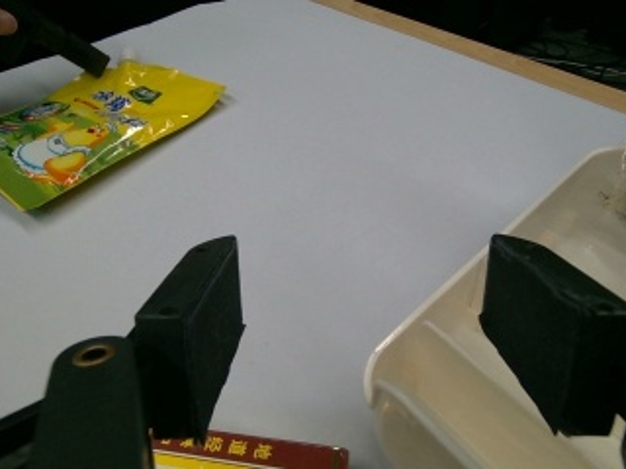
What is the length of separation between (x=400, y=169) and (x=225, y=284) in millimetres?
262

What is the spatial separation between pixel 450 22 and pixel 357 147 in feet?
4.736

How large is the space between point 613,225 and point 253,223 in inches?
9.13

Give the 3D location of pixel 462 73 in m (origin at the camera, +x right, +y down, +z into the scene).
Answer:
(0.149, -0.160, 0.416)

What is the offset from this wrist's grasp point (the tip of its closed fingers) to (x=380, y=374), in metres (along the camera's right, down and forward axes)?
(0.015, 0.049, 0.057)

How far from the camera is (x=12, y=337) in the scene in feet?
0.827

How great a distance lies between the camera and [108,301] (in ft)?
0.865

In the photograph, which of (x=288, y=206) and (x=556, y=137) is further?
(x=556, y=137)

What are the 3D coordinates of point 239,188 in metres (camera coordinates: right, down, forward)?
(-0.055, -0.035, 0.325)

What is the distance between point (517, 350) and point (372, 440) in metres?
0.136

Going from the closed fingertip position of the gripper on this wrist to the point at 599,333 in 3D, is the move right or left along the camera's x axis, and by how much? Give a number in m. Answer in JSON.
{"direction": "right", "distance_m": 0.033}

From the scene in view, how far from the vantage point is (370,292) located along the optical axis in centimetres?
25.3

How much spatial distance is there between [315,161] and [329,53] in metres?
0.186

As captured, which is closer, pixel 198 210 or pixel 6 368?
pixel 6 368

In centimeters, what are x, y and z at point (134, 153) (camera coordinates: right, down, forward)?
(-15.2, -6.9, 36.5)

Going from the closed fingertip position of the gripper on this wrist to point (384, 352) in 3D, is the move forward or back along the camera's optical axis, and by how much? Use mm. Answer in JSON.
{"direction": "forward", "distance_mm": 57}

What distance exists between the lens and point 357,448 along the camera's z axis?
7.70 inches

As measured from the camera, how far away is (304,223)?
0.296 metres

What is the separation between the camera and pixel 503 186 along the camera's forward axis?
30.5 cm

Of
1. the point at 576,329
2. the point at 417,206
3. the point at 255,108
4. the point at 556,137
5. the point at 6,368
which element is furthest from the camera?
the point at 255,108

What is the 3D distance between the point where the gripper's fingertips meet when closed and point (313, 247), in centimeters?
16.9

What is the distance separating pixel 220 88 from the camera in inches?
16.19

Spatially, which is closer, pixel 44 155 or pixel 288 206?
pixel 288 206

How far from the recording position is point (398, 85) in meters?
0.410

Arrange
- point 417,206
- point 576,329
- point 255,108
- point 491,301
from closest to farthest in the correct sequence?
point 576,329
point 491,301
point 417,206
point 255,108

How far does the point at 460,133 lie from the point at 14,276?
345 mm

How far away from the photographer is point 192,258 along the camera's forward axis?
0.088 metres
